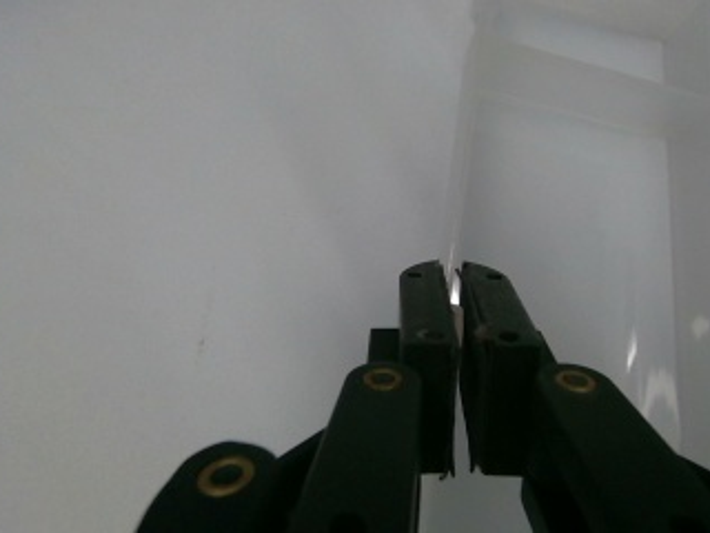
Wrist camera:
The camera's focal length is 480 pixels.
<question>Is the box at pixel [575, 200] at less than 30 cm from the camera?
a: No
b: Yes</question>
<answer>b: Yes</answer>
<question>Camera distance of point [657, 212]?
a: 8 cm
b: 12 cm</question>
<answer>b: 12 cm</answer>
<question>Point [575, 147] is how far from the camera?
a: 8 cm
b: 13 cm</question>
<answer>b: 13 cm</answer>
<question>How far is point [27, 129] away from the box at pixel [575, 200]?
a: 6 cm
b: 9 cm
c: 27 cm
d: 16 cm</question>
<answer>d: 16 cm</answer>
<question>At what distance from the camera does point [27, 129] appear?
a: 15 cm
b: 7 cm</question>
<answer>a: 15 cm</answer>
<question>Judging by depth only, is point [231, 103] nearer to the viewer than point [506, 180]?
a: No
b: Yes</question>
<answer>a: No</answer>
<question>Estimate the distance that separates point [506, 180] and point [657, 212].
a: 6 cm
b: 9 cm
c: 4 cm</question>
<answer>c: 4 cm</answer>
